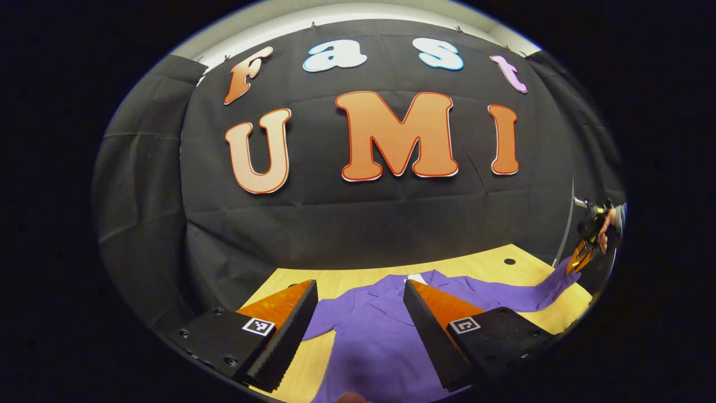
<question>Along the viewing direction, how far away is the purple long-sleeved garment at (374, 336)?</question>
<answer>326 millimeters.</answer>
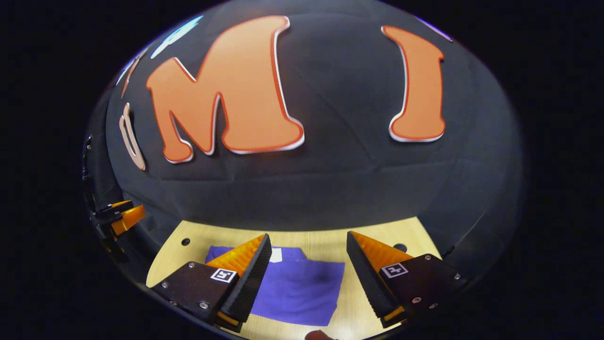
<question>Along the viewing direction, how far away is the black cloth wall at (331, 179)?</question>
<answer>324 millimeters.</answer>
